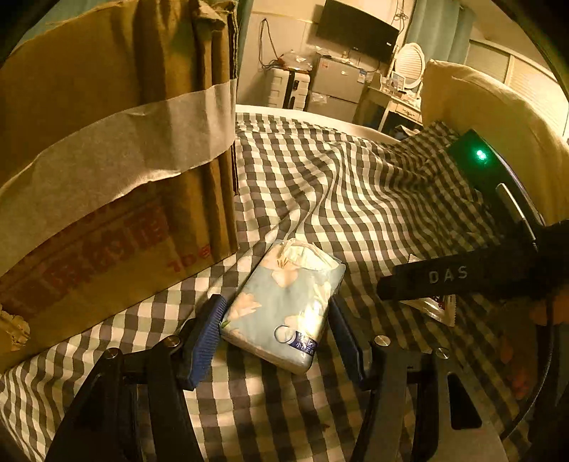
### Taking depth into account, what's the distance between pixel (377, 344) and pixel (159, 91)? Roughly is fine. Write numbers in words.
Four inches.

### Depth check: which is nearer the camera, pixel (159, 91) or pixel (371, 79)?
Pixel (159, 91).

### Would pixel (377, 344) be farther from the viewpoint than pixel (176, 397)? Yes or no?
Yes.

### Is pixel (284, 320) set back farther from the camera than pixel (374, 292)? Yes or no?
No.

### At what distance from the camera does pixel (313, 423) appear? Roughly is fine. Write numbers in words.
Four inches.

### How far do you reckon pixel (313, 423) is from pixel (176, 397)? Roughly is fine. Write numbers in words.
Four inches.

